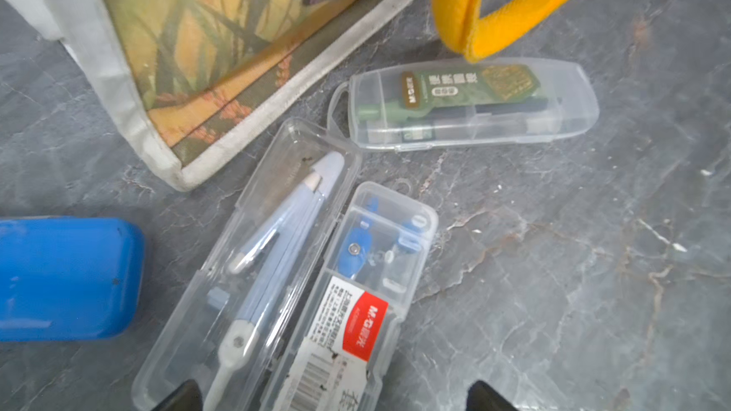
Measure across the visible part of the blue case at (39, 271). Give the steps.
Physical size ~ 5.1 cm
Edges: (38, 218), (41, 339)
Size in pixels = sqrt((41 - 38)**2 + (339 - 218)**2) = 121 px
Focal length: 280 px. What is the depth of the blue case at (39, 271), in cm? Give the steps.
Depth = focal length * physical size / size in pixels = 280 * 5.1 / 121 = 11.8 cm
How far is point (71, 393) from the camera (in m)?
0.125
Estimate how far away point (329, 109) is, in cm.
15.5
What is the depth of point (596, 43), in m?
0.178
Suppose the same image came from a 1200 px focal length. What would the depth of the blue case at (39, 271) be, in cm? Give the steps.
Depth = focal length * physical size / size in pixels = 1200 * 5.1 / 121 = 50.6 cm
